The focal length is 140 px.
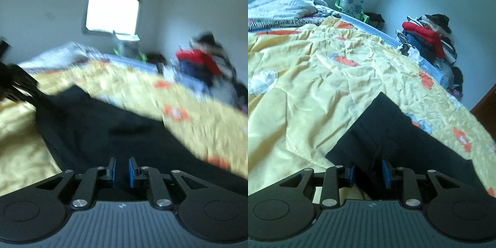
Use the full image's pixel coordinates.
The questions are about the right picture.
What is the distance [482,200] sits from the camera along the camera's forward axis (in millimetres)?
48

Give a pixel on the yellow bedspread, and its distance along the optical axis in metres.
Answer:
(287, 105), 0.184 metres

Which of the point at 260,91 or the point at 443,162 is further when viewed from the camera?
the point at 443,162

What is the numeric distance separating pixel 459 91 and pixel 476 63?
59.3 cm

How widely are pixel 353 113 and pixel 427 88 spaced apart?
1.256 ft

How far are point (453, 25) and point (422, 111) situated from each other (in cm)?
230.2

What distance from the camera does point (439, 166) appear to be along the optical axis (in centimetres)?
22.9

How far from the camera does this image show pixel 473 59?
65.05 inches

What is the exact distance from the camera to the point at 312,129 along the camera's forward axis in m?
0.179

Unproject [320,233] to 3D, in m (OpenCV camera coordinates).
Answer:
(-0.019, 0.040, 0.038)

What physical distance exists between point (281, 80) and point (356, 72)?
0.178m

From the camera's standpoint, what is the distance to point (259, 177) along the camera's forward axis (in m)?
0.106

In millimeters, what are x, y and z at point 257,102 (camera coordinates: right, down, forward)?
(-169, -33, 157)

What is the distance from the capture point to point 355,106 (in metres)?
0.250

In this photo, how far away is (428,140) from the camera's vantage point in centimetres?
26.5

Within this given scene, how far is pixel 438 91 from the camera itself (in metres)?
0.570

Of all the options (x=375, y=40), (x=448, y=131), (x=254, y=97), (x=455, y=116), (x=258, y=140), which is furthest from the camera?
(x=375, y=40)

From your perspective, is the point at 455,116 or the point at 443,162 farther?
the point at 455,116
